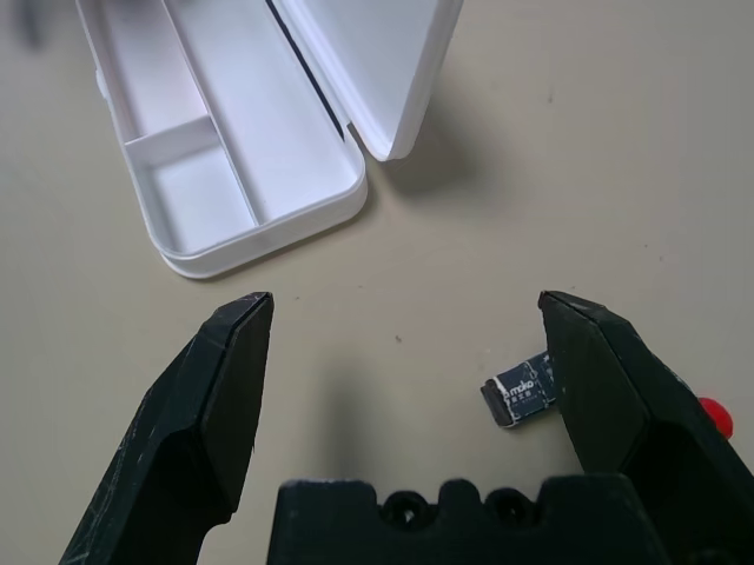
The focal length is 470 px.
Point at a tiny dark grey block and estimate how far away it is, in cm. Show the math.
Location: (526, 400)
Edges: (512, 368), (535, 413)
Span in the image = √((535 - 512)² + (413 - 368)²) = 51 px
Actual span ≈ 1.5 cm
Depth = focal length · actual span / span in the image = 470 · 1.5 / 51 = 13.8 cm
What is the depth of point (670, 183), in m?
0.190
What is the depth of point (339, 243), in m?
0.185
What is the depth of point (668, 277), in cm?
17.4
